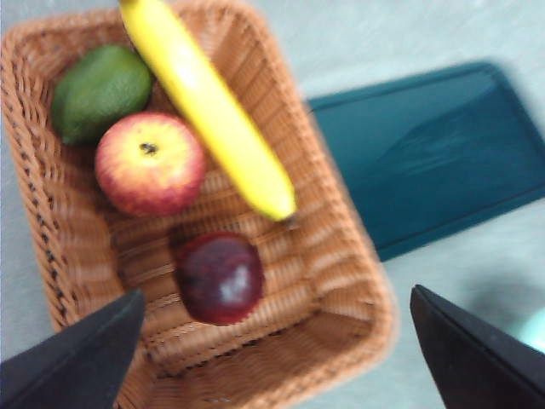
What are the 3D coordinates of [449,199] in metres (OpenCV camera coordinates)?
(0.161, -0.005, 0.368)

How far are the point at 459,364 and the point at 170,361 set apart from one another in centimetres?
22.1

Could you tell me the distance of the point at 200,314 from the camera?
0.784 feet

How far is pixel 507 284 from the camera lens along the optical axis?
35.6 cm

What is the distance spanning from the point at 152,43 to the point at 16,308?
0.205 meters

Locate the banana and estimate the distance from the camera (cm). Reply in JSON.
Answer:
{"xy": [209, 112], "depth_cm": 28.3}

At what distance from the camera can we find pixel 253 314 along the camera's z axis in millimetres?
288

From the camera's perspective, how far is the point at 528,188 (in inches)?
15.45

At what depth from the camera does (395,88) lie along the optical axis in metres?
0.398

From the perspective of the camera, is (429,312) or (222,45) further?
(222,45)

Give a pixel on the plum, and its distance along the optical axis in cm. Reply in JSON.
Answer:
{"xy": [219, 278], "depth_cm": 23.3}

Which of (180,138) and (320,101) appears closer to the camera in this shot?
(180,138)

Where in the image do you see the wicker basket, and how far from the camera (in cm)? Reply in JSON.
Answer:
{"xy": [51, 214], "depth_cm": 23.4}

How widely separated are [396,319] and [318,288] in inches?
3.08

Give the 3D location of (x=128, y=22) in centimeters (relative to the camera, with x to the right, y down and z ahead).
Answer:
(-10.1, -12.3, 26.1)

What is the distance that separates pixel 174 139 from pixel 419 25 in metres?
0.337

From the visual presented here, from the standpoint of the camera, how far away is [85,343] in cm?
9.1

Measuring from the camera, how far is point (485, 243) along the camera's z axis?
0.365 metres

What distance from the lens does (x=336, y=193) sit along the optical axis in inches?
10.94

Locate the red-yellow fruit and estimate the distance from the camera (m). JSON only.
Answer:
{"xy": [151, 164], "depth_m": 0.239}

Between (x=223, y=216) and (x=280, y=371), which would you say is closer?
(x=280, y=371)
